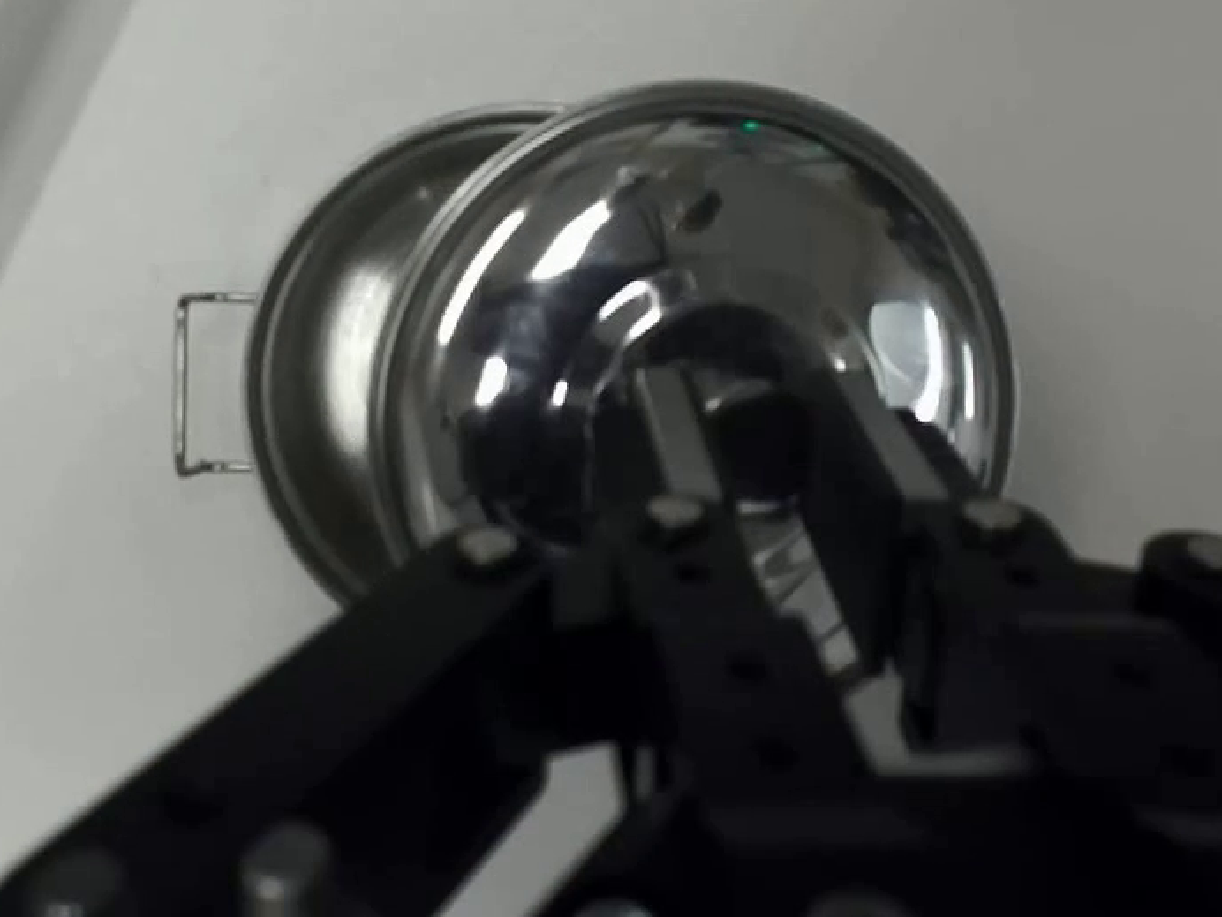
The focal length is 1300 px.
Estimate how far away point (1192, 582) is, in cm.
11.9
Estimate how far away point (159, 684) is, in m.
0.269
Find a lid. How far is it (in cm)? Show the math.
Position in the image: (701, 228)
Edges: (385, 341), (986, 266)
Apparent span = sqrt((986 - 385)**2 + (341 - 266)**2) = 606 px
Real span ~ 8.9 cm
Depth = focal length * real span / apparent span = 1300 * 8.9 / 606 = 19.1 cm
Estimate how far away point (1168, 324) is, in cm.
26.5
